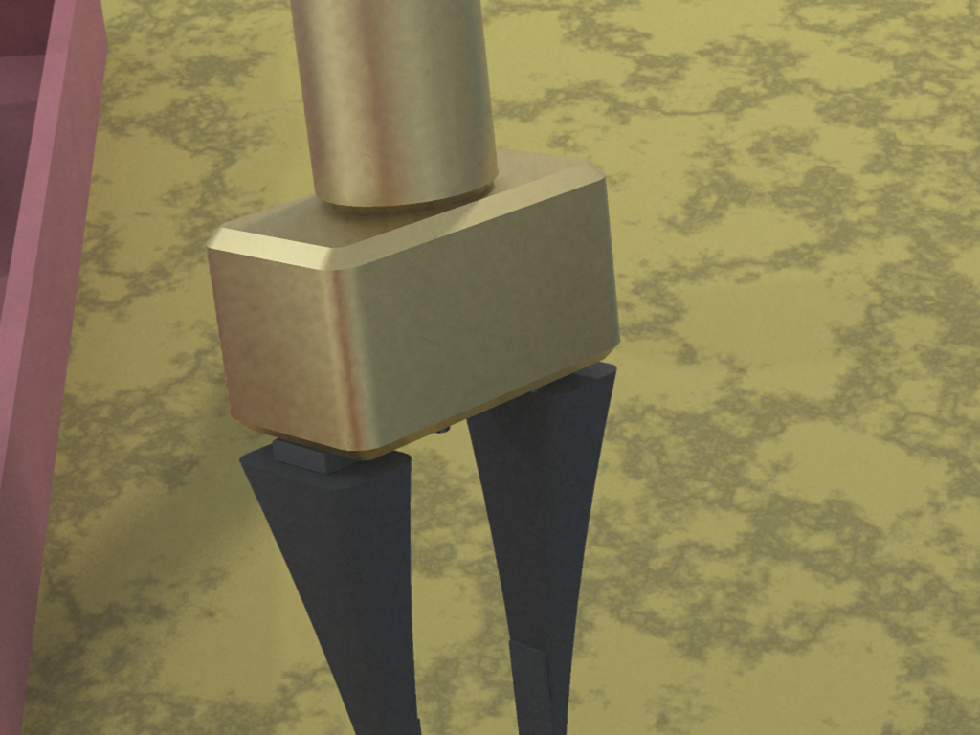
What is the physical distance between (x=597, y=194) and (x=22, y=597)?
0.353 m

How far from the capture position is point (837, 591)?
88.5cm

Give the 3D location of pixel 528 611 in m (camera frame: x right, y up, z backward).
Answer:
(0.011, -0.070, -0.658)

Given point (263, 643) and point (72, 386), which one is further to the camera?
point (72, 386)

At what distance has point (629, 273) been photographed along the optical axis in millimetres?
1058

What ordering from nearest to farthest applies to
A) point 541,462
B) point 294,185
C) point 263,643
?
point 541,462
point 263,643
point 294,185

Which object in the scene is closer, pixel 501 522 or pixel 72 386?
pixel 501 522

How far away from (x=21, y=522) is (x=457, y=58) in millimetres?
373

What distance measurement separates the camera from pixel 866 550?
35.55 inches

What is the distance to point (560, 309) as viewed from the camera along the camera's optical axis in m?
0.608

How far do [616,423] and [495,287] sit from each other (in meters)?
0.389

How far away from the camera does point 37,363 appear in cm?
93.9

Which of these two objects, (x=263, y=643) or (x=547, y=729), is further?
(x=263, y=643)

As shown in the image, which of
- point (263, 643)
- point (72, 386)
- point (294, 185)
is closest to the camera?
point (263, 643)

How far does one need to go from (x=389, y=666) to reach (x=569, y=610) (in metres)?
0.071

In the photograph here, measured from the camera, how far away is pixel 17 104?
119.3 centimetres

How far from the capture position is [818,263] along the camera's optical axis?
105.9cm

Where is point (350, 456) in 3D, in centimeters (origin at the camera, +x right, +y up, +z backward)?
(-3.5, -2.2, -57.3)

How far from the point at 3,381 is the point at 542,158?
340mm

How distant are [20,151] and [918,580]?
521 millimetres

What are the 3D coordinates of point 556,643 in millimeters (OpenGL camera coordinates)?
(19, -79, -658)

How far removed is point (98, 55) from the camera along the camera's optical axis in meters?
1.201

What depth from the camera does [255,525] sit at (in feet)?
3.045
